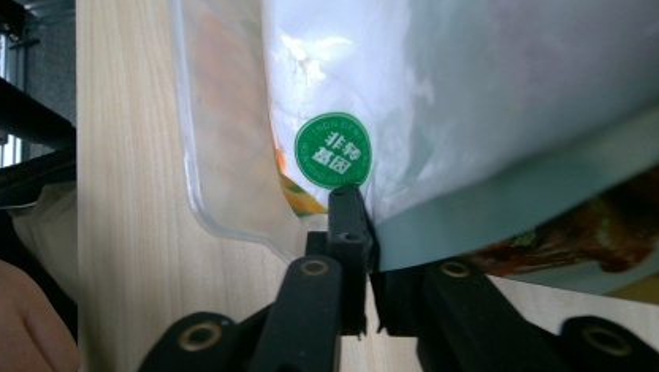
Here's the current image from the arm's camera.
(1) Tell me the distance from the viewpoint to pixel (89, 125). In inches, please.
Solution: 7.7 in
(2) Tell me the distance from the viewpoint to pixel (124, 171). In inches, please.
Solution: 7.4 in
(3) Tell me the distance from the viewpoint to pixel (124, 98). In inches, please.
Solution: 7.7 in
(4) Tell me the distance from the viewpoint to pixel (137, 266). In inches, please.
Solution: 7.0 in
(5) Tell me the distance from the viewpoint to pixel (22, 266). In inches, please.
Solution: 11.3 in
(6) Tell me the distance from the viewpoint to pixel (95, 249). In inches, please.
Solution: 7.2 in
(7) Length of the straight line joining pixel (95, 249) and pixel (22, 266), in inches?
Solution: 6.8 in
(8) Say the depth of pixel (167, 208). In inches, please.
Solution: 7.1 in
